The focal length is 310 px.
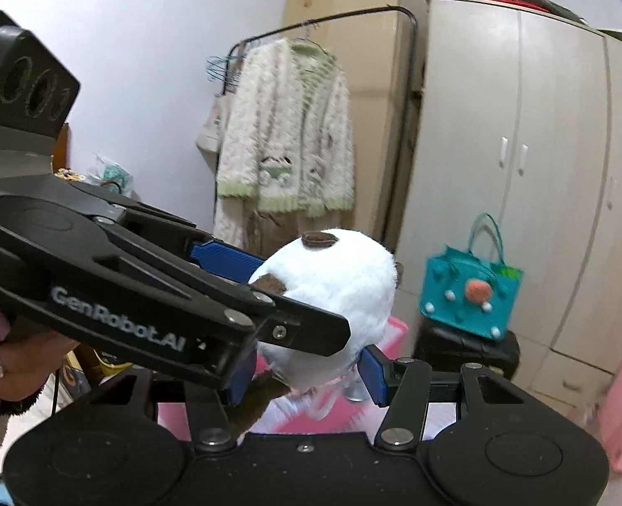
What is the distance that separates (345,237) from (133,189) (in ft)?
4.744

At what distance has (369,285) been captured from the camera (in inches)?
4.99

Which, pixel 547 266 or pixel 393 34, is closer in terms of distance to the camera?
pixel 547 266

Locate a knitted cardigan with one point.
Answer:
[285,147]

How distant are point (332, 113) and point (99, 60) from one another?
3.456ft

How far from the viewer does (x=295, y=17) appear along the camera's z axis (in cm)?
137.9

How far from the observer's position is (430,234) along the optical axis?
105.9 cm

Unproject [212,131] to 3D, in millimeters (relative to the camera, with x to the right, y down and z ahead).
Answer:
(-474, -599, 1383)

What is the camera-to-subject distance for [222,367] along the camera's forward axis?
6.2 cm

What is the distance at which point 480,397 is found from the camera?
0.063 meters

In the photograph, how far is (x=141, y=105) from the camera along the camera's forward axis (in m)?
1.152

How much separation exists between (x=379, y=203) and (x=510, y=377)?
0.859m

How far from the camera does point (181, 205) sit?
1.484 meters

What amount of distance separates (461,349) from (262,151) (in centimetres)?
89.2

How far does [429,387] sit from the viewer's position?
7.7cm

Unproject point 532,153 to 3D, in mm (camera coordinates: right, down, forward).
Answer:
(729, -346, 792)

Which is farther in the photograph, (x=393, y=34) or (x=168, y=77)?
(x=168, y=77)
